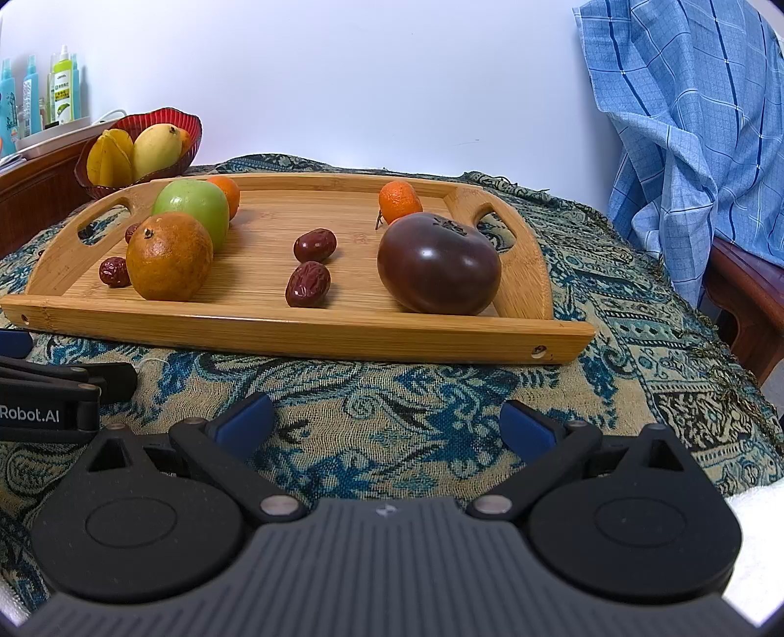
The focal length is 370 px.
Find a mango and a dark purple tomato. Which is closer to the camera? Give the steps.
Mango: pixel (157, 147), depth ≈ 39.3 cm
Dark purple tomato: pixel (439, 265), depth ≈ 16.9 cm
Compare the depths: 16.9 < 39.3
Closer: dark purple tomato
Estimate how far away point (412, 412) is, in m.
0.16
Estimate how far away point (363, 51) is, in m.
0.53
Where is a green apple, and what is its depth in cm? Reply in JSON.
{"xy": [196, 204], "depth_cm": 20.7}
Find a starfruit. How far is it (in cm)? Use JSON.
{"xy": [110, 157], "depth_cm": 35.6}
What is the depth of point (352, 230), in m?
0.29
